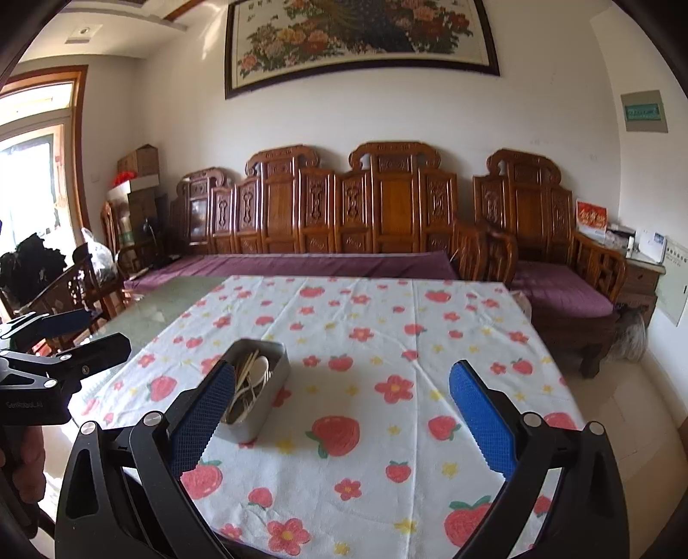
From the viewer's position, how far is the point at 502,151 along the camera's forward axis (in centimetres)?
116.0

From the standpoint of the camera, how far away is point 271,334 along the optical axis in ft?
2.043

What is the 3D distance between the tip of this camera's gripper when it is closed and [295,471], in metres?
0.287

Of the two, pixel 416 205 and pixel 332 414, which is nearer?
pixel 332 414

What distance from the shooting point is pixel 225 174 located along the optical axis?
5.322 feet

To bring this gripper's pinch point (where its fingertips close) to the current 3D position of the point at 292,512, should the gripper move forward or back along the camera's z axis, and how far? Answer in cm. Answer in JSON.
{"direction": "forward", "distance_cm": 11.4}

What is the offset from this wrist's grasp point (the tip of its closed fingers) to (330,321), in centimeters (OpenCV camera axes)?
(-3.2, 4.1, 53.5)

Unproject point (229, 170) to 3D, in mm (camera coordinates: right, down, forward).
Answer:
(-802, -853, 1620)

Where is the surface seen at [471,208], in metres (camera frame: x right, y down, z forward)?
(0.750, -0.480, 1.369)

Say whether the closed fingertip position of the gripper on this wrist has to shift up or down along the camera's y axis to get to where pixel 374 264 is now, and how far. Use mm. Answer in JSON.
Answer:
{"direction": "up", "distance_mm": 164}

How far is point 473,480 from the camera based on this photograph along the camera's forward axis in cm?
25.9

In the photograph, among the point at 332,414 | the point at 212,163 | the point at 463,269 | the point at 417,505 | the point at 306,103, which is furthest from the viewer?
the point at 212,163

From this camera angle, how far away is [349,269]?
1273 millimetres

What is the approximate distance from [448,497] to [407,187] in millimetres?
1421

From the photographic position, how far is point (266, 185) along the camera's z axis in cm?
155.6

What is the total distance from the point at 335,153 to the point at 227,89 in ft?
3.238

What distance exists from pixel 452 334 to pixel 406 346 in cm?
12.3

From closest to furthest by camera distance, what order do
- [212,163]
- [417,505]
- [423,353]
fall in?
[417,505], [423,353], [212,163]

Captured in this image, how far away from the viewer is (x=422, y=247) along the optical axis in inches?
55.96

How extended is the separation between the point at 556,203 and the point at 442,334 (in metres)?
1.339

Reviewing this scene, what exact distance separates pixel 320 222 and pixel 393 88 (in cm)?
95.0

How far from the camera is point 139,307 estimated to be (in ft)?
2.612

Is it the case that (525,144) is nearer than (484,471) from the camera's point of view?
No

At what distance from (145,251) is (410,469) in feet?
6.850

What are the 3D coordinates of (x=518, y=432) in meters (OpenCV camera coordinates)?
(0.056, 0.045, 0.062)

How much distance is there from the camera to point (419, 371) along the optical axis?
1.566 feet

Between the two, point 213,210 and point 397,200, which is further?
point 213,210
